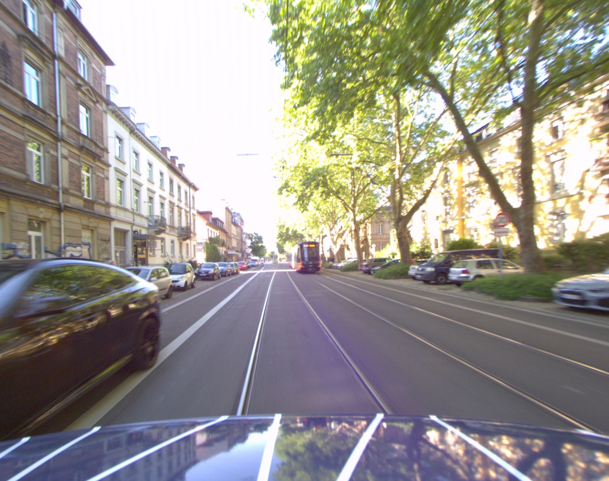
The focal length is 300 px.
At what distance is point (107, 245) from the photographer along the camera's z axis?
1881cm

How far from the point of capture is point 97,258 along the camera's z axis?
1763 cm

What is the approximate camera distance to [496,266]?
16.7m

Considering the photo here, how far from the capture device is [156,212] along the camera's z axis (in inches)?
1110

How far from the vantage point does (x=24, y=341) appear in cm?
220

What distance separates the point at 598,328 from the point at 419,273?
34.7 ft

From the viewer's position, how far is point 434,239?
135 feet

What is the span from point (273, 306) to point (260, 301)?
1.48 meters

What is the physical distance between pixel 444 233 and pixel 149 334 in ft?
126

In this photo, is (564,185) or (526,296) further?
(564,185)

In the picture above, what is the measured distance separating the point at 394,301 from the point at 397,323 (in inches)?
155

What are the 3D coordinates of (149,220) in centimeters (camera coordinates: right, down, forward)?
(-1405, -174, 2625)

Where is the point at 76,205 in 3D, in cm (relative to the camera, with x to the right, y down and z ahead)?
(-1276, -195, 1592)

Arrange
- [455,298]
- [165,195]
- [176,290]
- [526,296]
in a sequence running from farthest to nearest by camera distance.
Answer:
[165,195] > [176,290] > [455,298] > [526,296]

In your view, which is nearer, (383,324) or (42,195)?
(383,324)

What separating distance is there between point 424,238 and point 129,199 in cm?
3711

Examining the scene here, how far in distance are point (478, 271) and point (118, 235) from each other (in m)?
22.7

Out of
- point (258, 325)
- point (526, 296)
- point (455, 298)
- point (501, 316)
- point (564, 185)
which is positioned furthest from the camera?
point (564, 185)

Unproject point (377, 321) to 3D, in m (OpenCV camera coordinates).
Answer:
(1.86, 2.13, 7.92)

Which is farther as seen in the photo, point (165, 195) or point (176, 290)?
point (165, 195)

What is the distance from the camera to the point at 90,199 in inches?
692

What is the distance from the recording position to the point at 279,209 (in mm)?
66908

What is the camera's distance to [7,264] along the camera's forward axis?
1154 cm
